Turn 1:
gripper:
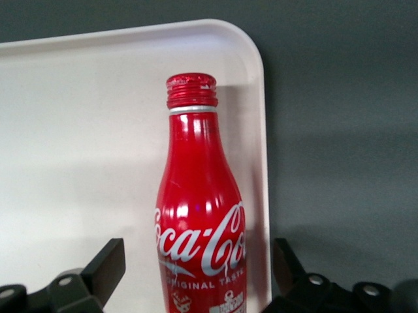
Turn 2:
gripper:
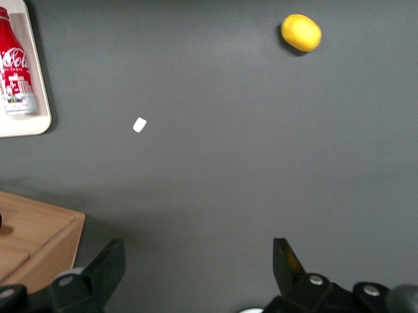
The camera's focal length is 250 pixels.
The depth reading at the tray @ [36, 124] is 50.8 cm.
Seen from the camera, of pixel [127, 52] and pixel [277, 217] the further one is pixel [277, 217].
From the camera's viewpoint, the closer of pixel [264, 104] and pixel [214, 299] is pixel [264, 104].
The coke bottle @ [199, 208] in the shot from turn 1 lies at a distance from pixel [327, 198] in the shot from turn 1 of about 9.3 cm.
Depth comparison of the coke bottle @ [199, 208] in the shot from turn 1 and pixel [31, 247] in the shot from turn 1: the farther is pixel [31, 247] in the shot from turn 1.
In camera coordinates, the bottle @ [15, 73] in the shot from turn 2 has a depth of 45.4 cm.
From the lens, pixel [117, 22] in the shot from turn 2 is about 48.6 cm away.
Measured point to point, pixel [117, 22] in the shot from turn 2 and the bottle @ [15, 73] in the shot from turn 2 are 20.7 cm apart.
